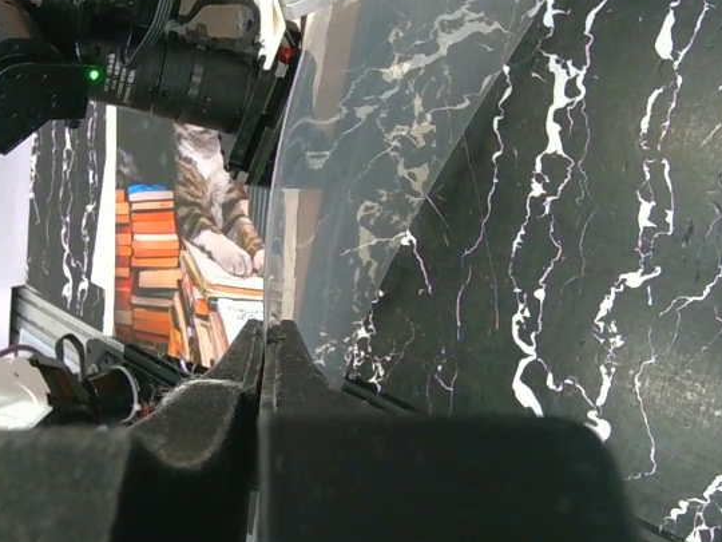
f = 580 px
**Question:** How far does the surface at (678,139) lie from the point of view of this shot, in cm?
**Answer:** around 35.0 cm

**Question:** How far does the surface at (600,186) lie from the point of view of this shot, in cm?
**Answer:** around 37.4 cm

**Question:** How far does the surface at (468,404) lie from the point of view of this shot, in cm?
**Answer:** around 43.3 cm

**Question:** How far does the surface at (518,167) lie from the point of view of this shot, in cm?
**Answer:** around 40.1 cm

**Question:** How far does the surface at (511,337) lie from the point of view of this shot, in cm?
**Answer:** around 41.2 cm

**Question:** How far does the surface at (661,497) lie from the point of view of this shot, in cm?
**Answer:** around 36.8 cm

